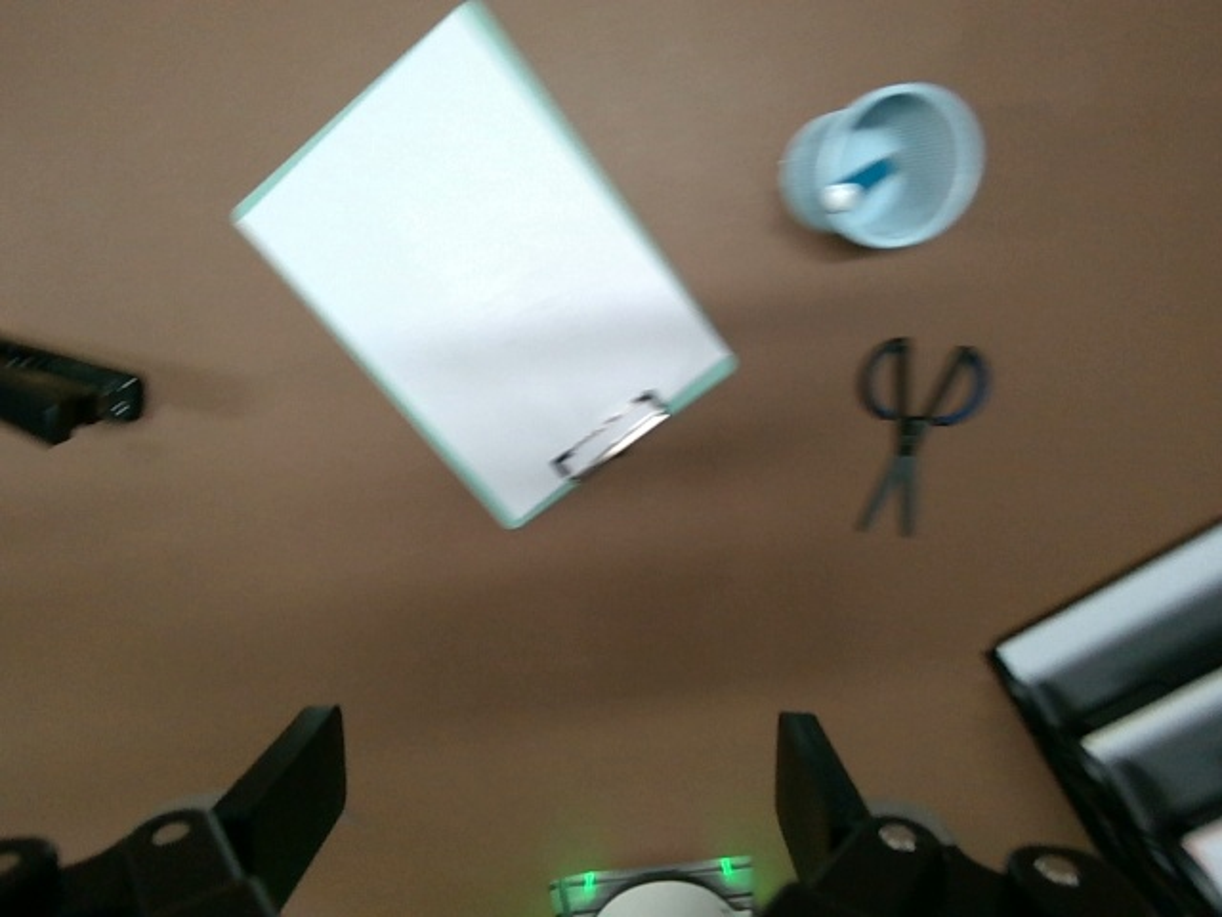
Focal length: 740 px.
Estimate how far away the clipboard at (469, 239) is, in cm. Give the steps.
Actual size ~ 30.9 cm
Endpoints: (350, 104), (642, 435)
Size in the image = sqrt((642 - 350)**2 + (435 - 104)**2) = 441 px
Distance from the camera = focal length * actual size / size in the image = 740 * 30.9 / 441 = 51.9 cm
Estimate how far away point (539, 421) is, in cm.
57.1
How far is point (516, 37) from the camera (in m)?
0.492
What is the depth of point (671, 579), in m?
0.620
